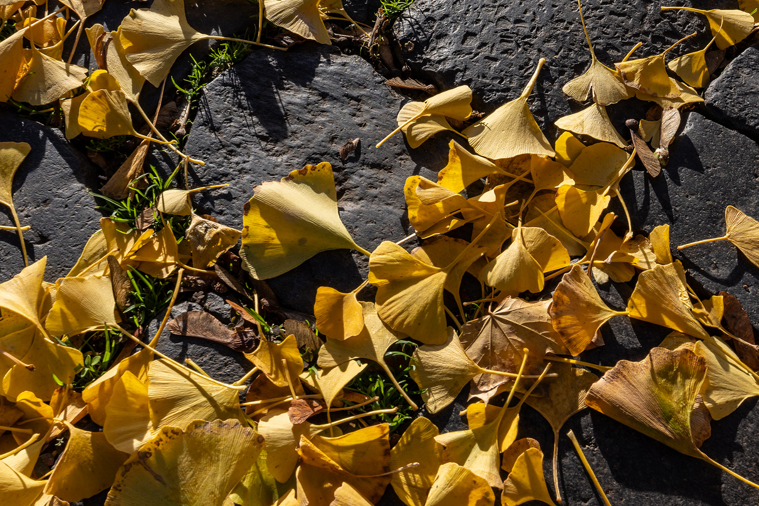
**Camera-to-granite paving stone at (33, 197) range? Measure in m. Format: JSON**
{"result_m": 0.425}

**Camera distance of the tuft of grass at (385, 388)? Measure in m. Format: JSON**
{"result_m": 0.387}

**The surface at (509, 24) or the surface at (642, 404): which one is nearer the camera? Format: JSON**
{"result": "surface at (642, 404)"}

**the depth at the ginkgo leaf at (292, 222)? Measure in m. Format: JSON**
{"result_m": 0.390}

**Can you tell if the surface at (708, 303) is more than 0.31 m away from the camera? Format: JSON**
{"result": true}

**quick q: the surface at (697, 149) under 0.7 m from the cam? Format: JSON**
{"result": true}

